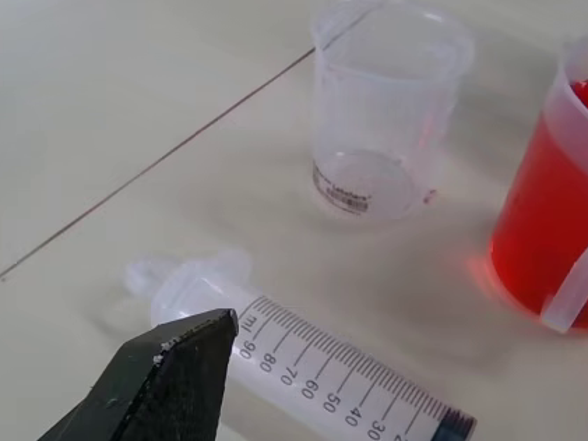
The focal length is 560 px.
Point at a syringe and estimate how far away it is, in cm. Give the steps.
Position in the image: (310, 373)
Endpoints: (307, 424), (359, 350)
Size in the image = √((359 - 307)² + (424 - 350)²) = 90 px
Physical size ≈ 3.4 cm
Depth = focal length × physical size / size in the image = 560 × 3.4 / 90 = 21.2 cm
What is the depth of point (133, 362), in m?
0.07
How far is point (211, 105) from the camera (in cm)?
33.2
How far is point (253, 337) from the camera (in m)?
0.22
